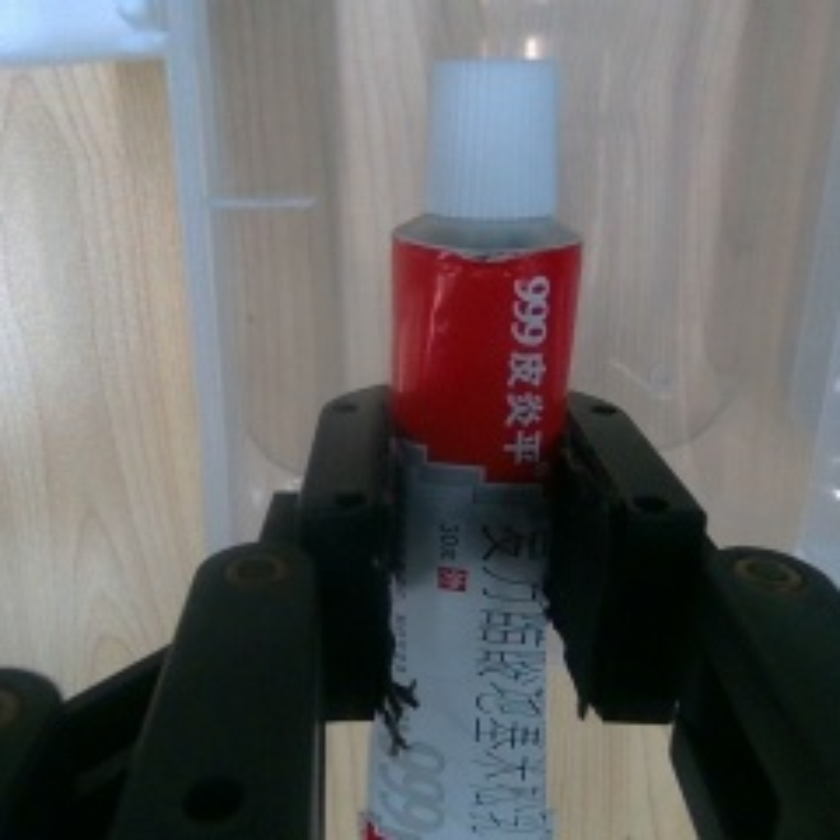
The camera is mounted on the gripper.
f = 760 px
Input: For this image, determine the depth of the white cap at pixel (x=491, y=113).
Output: 0.082 m
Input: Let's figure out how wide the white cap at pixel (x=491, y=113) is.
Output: 0.014 m
